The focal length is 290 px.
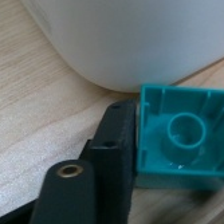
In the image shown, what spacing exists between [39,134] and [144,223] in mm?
53

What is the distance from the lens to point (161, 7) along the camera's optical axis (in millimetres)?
73

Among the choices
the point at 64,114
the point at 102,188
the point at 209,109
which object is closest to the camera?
the point at 102,188

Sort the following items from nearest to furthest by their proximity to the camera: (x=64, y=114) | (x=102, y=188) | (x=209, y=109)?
(x=102, y=188)
(x=209, y=109)
(x=64, y=114)

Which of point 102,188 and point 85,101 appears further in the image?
point 85,101

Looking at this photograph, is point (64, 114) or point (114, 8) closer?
point (114, 8)

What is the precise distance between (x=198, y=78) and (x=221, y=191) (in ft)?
0.168

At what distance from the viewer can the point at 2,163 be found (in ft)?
0.379

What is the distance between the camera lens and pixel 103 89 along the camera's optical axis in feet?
0.422

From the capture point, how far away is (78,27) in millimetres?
86

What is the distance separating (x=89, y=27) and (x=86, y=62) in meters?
0.020

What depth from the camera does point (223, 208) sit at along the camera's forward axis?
0.102m

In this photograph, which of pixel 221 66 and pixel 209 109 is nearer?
pixel 209 109

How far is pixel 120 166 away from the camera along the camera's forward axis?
2.80 inches

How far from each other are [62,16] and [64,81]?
0.048 meters

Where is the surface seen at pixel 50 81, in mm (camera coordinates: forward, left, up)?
(132, 26, 14)

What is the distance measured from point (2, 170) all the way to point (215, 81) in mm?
95

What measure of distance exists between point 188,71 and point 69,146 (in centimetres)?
5.4

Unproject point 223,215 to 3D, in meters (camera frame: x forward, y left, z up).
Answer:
(0.101, -0.040, -0.038)

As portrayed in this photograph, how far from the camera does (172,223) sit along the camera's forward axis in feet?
0.333

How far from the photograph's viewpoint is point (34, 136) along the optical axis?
0.120 metres

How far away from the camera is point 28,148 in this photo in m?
0.118

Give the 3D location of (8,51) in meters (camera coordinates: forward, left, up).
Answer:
(0.140, 0.046, 0.028)
